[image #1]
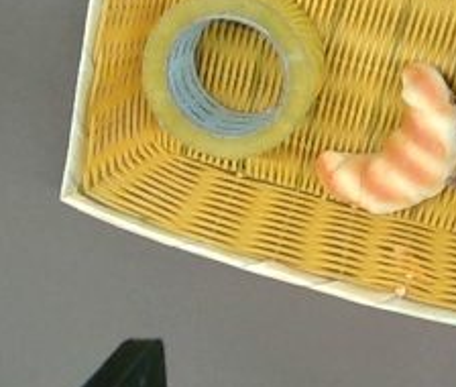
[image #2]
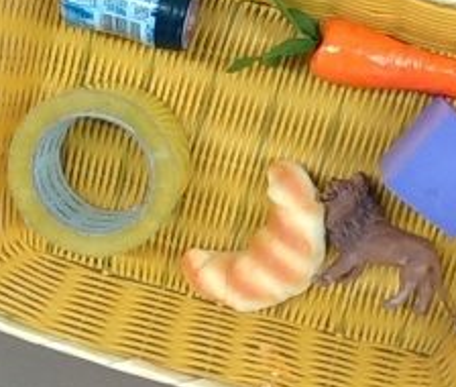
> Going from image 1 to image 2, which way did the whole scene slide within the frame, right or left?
left
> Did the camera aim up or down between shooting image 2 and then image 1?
down
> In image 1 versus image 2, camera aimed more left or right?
left
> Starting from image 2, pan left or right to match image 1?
left
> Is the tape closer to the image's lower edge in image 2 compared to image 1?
yes
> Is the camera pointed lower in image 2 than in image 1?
no
